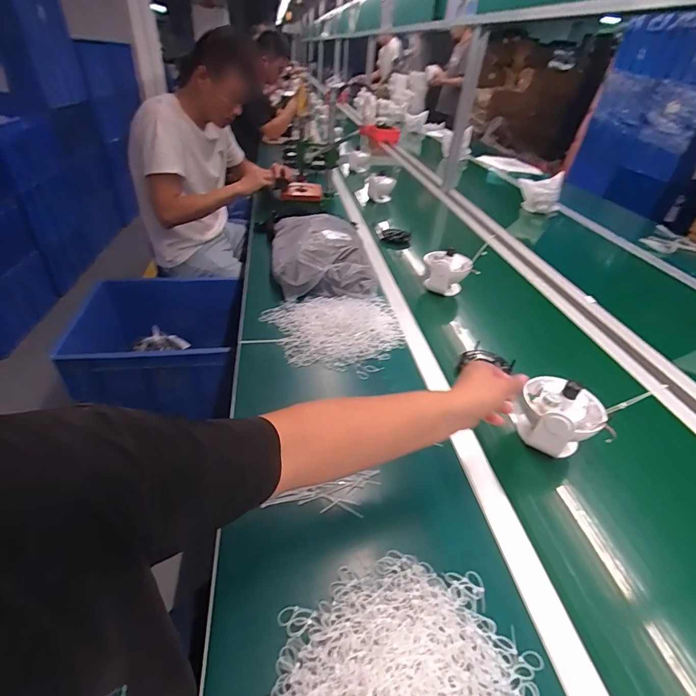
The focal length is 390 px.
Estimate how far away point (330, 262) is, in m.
0.988
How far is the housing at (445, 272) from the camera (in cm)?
102.0
